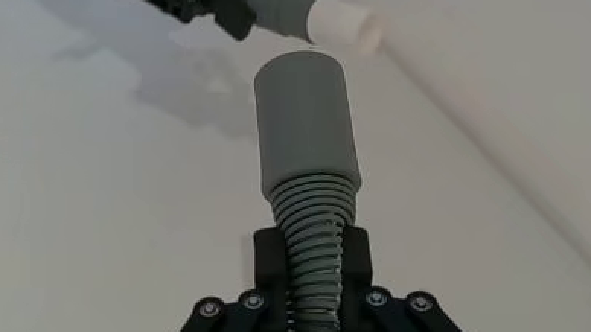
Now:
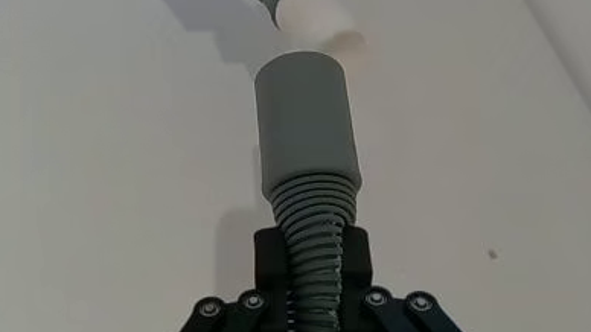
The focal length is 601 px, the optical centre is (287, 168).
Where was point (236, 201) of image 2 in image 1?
[161, 296]
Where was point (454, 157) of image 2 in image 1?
hidden
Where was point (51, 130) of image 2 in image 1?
out of view
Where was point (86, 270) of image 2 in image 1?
out of view
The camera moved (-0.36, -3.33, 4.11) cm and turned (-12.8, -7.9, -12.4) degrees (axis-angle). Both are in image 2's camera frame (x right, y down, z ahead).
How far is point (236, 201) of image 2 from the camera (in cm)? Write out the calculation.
In image 1: (161, 296)
Lens distortion: small
With the camera's turn undone = (161, 296) rotated by (12.8, 7.9, 12.4) degrees = (237, 140)
Shift in y = 140 - 201 = -61 px
Pixels from centre = 140 - 168 = -28 px
Depth = (focal length * move down - pixels from centre * move ahead) / shift = (601 * (-3.33) - (-28) * 4.11) / (-61) = (-2001.33 - (-115.08)) / (-61) = -1886.25 / (-61) = 30.9 cm
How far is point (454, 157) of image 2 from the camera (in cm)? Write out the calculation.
In image 1: hidden, so can't triangulate
Depth: about 35.9 cm
